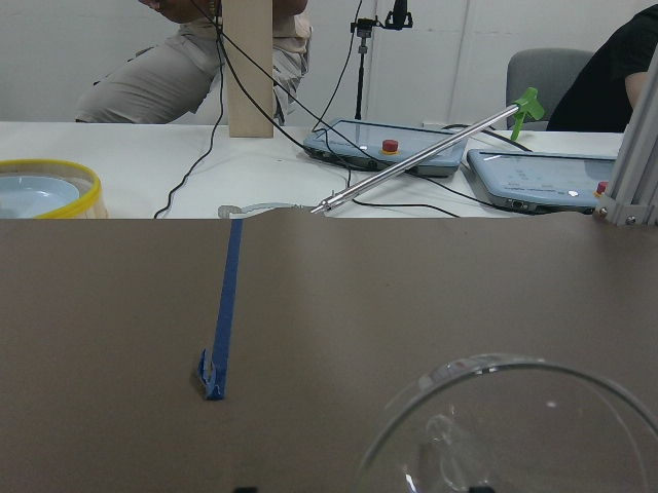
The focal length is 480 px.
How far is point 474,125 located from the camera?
834 millimetres

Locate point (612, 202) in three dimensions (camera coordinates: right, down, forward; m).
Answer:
(0.287, -0.047, 0.484)

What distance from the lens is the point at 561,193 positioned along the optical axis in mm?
682

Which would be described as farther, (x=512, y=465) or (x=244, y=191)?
(x=244, y=191)

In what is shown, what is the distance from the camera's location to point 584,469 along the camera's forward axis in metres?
0.237

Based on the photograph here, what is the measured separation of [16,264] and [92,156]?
1.580 ft

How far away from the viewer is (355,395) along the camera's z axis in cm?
26.8

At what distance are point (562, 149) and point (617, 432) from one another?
2.527ft

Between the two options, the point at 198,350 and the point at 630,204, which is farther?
the point at 630,204

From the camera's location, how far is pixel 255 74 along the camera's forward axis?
34.54 inches

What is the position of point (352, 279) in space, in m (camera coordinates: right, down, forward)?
(0.018, 0.024, 0.372)

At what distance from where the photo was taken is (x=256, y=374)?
279 mm

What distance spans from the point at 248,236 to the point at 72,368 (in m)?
0.185

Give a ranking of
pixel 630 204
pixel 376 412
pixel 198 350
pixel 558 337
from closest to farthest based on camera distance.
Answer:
pixel 376 412 → pixel 198 350 → pixel 558 337 → pixel 630 204

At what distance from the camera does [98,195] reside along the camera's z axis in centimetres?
58.6

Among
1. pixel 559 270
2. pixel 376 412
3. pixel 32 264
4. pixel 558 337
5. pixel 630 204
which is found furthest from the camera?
pixel 630 204

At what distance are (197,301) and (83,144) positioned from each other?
0.656 m

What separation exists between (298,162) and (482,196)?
12.12 inches

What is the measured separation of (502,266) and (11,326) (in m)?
0.362

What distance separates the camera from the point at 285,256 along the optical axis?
398 millimetres

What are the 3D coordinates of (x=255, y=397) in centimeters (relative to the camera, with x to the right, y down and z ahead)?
(-4.1, 8.2, 26.3)

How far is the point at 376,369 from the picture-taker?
11.33 inches

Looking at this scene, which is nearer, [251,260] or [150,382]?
[150,382]
